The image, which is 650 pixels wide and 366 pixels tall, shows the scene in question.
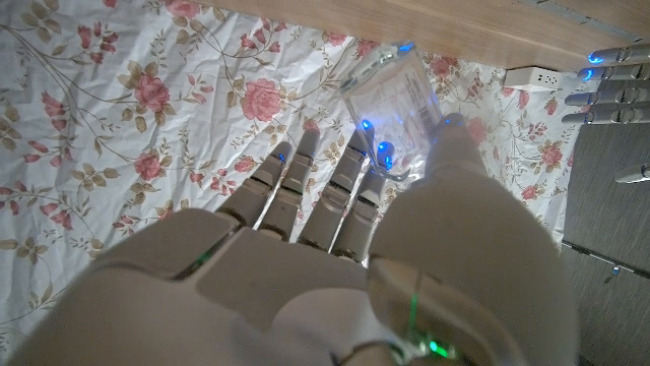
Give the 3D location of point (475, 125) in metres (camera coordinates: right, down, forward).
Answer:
(0.411, -0.169, 0.637)

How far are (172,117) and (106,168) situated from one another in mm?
148

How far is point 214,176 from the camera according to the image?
0.48 meters

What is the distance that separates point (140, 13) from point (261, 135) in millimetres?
263

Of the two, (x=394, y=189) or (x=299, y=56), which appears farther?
(x=394, y=189)

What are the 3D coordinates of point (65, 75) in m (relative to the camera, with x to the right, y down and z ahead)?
(-0.439, -0.177, 0.379)

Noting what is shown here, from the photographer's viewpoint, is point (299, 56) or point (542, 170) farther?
point (542, 170)

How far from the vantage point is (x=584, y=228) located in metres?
1.42

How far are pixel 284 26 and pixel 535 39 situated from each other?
0.49 metres

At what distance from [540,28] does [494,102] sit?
0.31 meters

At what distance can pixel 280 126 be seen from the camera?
505 millimetres

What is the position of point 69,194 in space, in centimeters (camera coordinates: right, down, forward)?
(-47.7, 0.6, 41.8)

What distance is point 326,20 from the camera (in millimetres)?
423

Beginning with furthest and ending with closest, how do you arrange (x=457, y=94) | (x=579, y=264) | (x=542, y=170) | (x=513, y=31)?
(x=579, y=264)
(x=542, y=170)
(x=457, y=94)
(x=513, y=31)

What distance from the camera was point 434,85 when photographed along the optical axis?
582 millimetres

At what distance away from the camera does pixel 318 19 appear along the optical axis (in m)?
0.42

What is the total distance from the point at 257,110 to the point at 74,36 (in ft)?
0.96

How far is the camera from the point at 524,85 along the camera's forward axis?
647mm

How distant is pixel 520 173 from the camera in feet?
2.55

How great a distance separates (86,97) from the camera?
39.4 centimetres

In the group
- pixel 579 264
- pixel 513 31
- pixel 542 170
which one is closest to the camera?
pixel 513 31

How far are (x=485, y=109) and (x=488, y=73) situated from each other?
0.309ft
